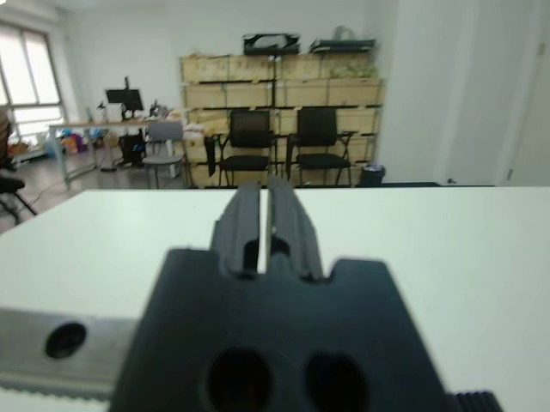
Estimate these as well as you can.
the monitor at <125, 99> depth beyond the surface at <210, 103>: 1.9 feet
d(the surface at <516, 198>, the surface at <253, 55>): 8.2 feet
